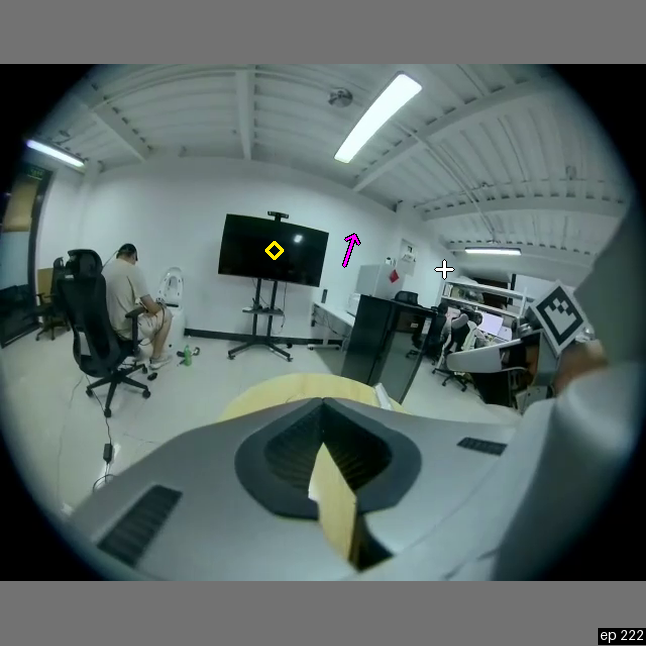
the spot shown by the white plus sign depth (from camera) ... 5.1 m.
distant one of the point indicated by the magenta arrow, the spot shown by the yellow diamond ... The point indicated by the magenta arrow.
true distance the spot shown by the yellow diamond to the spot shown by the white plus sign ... 6.3 m.
